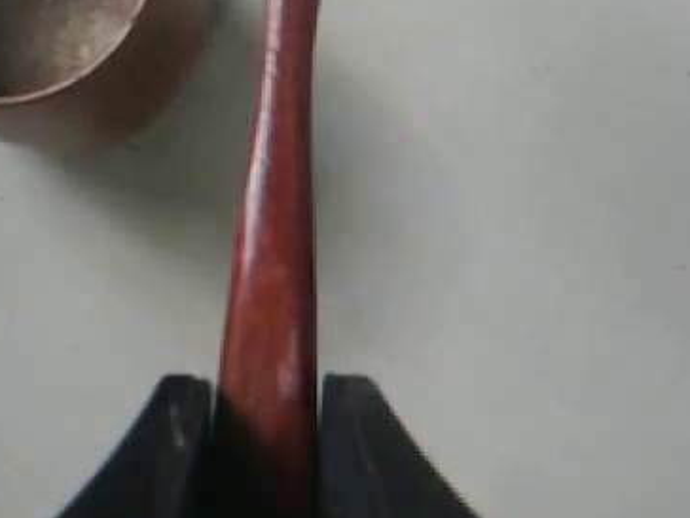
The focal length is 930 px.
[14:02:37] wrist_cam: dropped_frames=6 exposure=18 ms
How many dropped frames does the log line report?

The log line reports 6 dropped frames.

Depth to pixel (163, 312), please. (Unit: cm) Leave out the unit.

25.8

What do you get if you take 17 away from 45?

28

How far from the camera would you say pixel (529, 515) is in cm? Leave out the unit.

26.3

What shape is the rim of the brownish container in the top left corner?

Curved, apparently round

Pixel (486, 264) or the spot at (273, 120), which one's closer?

spot at (273, 120)

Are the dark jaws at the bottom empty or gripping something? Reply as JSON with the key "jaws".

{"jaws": "gripping something"}

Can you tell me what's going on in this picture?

A dark gripper is holding a long, glossy reddish-brown object that looks like a handle, over a plain pale surface. Part of a brownish, round-rimmed container shows in the top left corner, and the rest of the surface is mostly bare.

